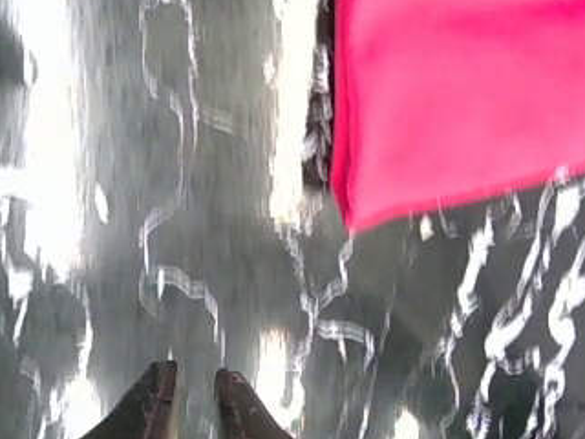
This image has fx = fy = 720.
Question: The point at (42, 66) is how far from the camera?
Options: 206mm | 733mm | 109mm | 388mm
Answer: 206mm

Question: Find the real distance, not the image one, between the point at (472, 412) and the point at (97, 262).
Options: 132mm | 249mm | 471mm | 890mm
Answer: 249mm

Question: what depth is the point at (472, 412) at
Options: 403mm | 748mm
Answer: 403mm

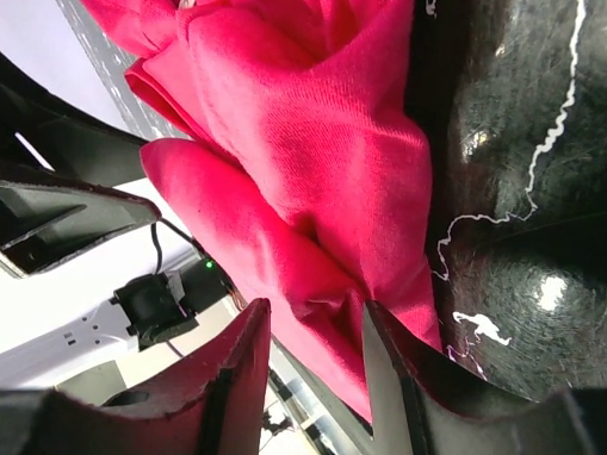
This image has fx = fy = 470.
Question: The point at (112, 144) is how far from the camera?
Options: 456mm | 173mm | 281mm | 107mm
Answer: 281mm

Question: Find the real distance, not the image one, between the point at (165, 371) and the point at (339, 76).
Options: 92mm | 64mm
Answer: 64mm

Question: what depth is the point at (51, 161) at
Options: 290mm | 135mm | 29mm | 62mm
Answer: 290mm

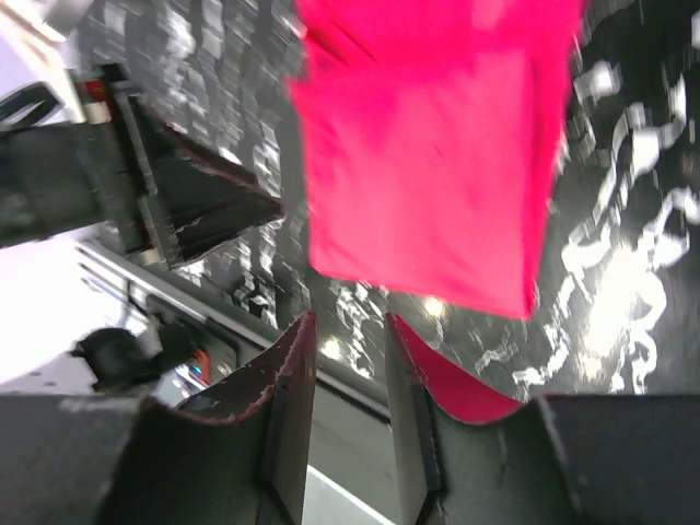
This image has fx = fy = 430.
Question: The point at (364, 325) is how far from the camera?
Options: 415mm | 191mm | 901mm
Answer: 415mm

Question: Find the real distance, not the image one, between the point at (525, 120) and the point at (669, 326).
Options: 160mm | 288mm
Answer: 160mm

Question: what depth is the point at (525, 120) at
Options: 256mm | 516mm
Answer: 256mm

